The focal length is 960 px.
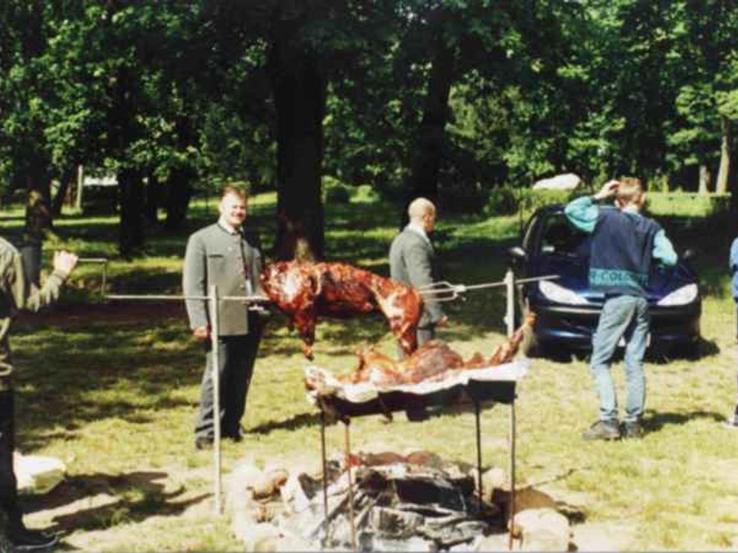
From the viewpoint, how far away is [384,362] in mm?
6265

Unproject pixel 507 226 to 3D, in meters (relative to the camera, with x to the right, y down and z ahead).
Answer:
(5.28, -1.92, 36.88)

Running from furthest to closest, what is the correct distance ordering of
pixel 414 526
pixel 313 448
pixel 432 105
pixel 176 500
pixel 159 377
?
pixel 432 105, pixel 159 377, pixel 313 448, pixel 176 500, pixel 414 526

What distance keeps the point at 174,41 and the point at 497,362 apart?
43.9ft

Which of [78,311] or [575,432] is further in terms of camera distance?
[78,311]

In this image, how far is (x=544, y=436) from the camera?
9.24m

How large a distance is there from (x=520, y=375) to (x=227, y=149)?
3303 cm

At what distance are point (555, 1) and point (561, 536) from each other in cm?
1390

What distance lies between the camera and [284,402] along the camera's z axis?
10774 millimetres

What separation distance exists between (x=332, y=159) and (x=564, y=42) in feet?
57.1

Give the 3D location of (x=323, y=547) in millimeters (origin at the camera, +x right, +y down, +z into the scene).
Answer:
(-274, 1647, 5836)

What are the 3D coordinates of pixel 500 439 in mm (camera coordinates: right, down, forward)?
(1246, 1547, 9133)

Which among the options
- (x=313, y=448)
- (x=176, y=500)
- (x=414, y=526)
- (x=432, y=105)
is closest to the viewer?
(x=414, y=526)

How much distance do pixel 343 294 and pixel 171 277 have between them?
615 inches

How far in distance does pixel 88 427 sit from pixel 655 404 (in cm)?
610

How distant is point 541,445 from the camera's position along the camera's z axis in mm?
8913

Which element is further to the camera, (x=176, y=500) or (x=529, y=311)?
(x=529, y=311)

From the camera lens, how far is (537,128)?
2664 cm

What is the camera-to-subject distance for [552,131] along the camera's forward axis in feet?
87.2

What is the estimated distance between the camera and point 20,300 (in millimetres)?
5802

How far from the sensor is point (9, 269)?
5.84 meters

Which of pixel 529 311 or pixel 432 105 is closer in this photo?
pixel 529 311

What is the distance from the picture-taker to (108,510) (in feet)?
23.4
